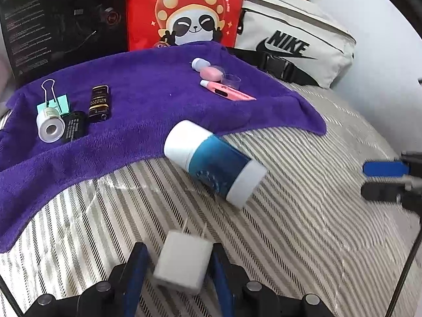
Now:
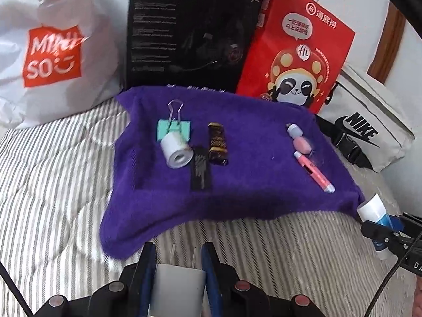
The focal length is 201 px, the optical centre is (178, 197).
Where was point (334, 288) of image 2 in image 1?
[301, 219]
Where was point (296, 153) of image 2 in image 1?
[203, 81]
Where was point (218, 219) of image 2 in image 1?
[96, 176]
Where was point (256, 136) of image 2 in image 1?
[150, 82]
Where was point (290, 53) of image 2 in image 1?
out of view
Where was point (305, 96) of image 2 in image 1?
[210, 32]
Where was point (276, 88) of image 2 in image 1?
[169, 32]
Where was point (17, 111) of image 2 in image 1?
out of view
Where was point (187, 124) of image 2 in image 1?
[64, 97]
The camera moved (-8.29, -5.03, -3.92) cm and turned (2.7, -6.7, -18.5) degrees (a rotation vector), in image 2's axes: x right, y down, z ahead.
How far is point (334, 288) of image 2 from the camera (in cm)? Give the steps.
In image 1: (301, 219)
Lens distortion: too large to triangulate
Estimated depth ~ 16.8 cm
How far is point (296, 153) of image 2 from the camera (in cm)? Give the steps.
In image 1: (203, 81)
Lens distortion: too large to triangulate
Estimated depth ~ 27.3 cm
